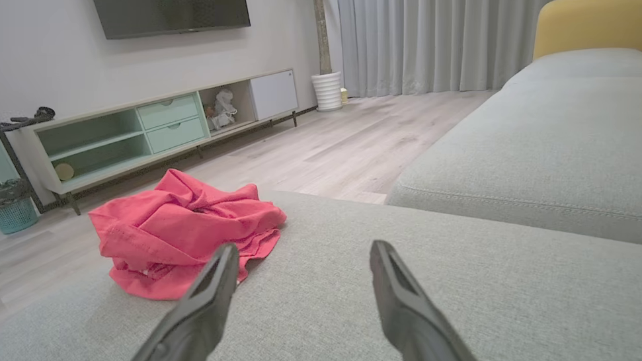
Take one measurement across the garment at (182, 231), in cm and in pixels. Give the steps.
Physical size ≈ 20.4 cm
Endpoints: (102, 255), (274, 205)
Apparent size = √((274 − 102)² + (255 − 205)²) = 179 px
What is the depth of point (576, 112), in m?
0.713
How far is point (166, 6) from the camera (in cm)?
215.3
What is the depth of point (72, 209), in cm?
193.1
